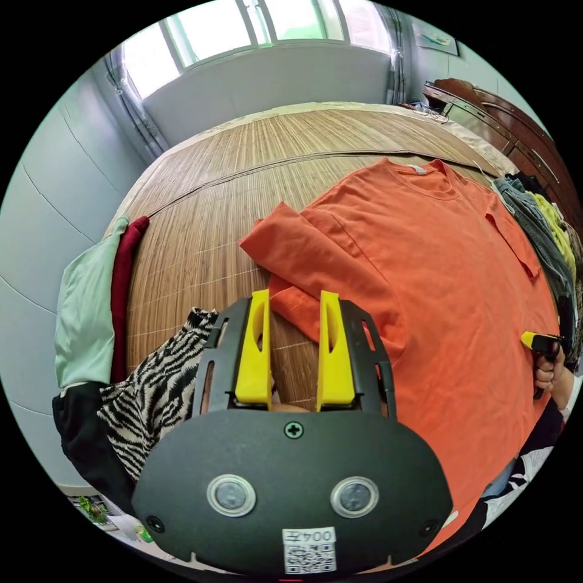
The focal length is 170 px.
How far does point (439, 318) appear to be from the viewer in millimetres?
166

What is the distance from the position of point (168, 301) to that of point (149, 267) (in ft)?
0.414

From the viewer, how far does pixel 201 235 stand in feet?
0.925

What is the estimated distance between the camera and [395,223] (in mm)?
224

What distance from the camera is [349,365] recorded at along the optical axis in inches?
2.90

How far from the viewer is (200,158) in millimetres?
463

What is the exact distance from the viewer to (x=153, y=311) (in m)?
0.240

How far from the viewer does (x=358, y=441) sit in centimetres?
4.1

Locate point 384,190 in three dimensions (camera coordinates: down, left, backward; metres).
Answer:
(-0.195, -0.165, -0.254)

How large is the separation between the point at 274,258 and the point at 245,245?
0.138 ft

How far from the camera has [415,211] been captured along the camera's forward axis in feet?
0.779

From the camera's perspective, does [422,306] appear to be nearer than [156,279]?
Yes

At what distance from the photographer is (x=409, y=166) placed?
29.3cm

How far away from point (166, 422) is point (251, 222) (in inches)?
13.09

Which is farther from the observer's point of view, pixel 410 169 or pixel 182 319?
pixel 410 169

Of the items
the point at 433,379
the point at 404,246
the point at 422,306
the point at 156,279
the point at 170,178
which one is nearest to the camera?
the point at 433,379

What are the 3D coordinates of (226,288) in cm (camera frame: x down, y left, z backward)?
(-1.2, 9.6, -23.3)

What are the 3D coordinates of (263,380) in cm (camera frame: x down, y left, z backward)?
(3.5, 1.3, -6.7)

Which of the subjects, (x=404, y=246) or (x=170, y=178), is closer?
(x=404, y=246)

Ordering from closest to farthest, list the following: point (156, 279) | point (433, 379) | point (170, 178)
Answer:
point (433, 379) < point (156, 279) < point (170, 178)

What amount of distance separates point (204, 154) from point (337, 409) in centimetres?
82.0

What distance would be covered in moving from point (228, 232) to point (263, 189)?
12.2 centimetres
